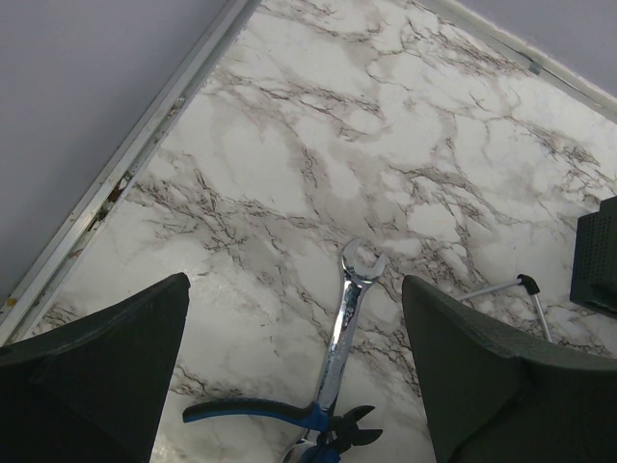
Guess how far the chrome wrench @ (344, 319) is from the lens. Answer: Approximately 337 millimeters.
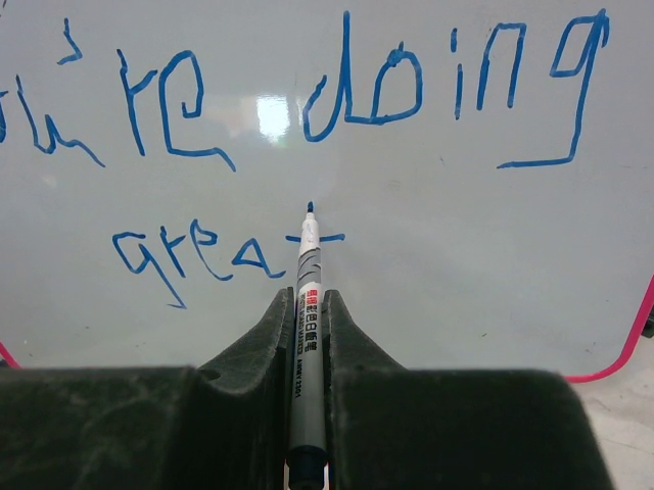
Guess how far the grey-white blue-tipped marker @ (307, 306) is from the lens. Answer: Approximately 131 millimeters.
